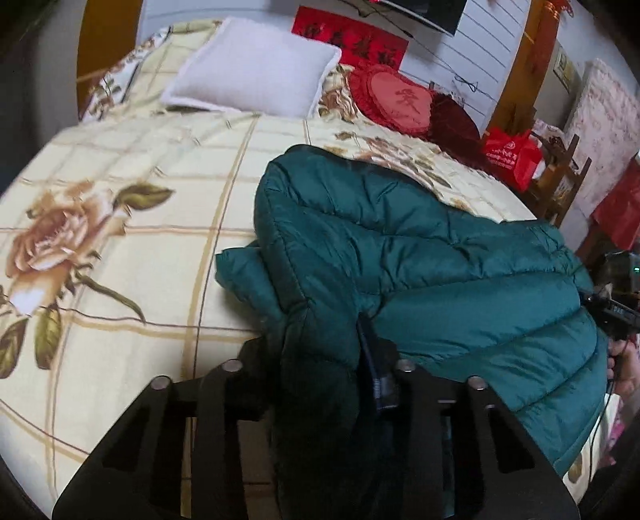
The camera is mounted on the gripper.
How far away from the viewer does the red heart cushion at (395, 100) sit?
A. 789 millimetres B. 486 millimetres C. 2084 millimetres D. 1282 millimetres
A. 789 millimetres
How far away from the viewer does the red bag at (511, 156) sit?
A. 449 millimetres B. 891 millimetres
B. 891 millimetres
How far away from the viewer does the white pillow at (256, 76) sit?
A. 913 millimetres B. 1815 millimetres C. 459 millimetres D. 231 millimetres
C. 459 millimetres
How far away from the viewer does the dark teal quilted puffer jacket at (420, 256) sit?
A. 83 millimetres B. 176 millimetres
B. 176 millimetres
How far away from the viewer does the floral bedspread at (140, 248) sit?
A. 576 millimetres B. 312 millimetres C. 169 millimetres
C. 169 millimetres
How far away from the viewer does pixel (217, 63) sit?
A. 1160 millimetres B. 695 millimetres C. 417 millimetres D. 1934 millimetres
C. 417 millimetres
